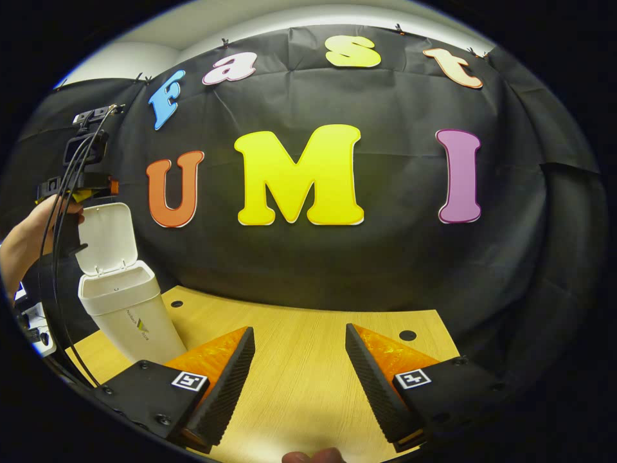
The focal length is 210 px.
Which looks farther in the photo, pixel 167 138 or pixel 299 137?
pixel 167 138

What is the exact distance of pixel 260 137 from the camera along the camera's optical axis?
0.522m

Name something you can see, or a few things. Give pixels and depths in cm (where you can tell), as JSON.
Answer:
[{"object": "white garbage bin", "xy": [129, 315]}, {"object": "black cloth wall", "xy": [338, 257], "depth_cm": 55.5}]

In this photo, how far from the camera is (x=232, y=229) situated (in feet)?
1.949

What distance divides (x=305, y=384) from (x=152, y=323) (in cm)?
37.8

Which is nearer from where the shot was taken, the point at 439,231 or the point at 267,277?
the point at 439,231

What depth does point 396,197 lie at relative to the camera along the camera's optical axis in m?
0.482

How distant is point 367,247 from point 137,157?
40.04 inches

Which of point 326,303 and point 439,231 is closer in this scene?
point 439,231

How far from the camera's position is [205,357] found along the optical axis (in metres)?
0.086

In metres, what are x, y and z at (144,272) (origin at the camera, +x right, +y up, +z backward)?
(-0.427, -0.118, -0.401)

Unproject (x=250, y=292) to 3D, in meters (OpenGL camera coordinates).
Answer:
(-0.204, -0.248, -0.681)

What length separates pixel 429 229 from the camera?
48.2 cm

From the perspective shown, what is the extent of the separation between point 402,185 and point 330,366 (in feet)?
1.781

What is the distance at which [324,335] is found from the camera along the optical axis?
52.7cm

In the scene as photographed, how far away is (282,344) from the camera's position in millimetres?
486

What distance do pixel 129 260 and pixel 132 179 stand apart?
1.712 ft

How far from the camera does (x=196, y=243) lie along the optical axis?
635 millimetres
